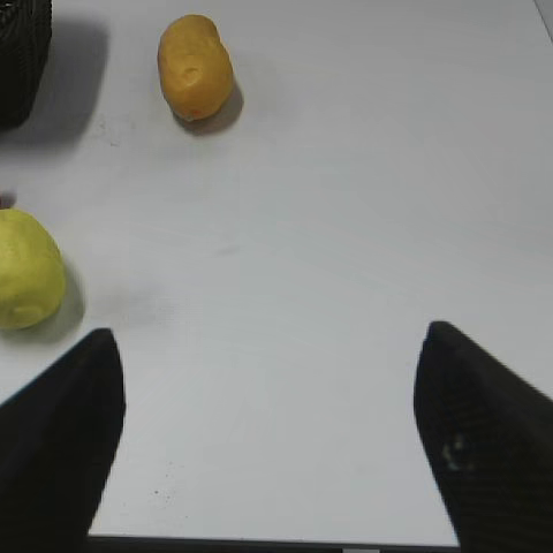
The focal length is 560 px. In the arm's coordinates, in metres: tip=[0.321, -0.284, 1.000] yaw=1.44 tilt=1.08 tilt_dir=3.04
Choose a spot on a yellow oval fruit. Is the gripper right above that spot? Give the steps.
Yellow oval fruit: at (196, 69)
Going straight down, the gripper lands: below the image
Error right in the image ≈ -0.066 m
Error up in the image ≈ 0.352 m
Image right, in the arm's axes = (cos(yaw), sin(yaw)) = (cos(1.44), sin(1.44)) = (0.130, 0.991)
Image up, in the arm's axes = (-sin(yaw), cos(yaw)) = (-0.991, 0.130)
Move = error right · image right + error up · image up = -0.066 · (0.130, 0.991) + 0.352 · (-0.991, 0.130) = (-0.357, -0.020) m
Goal = tip + move = (0.321, -0.284) + (-0.357, -0.020) = (-0.036, -0.304) m
Length of the move = √((-0.357)² + (-0.020)²) = 0.358 m
Lined up (within 0.02 m)? 0.358 ≥ 0.02, so no
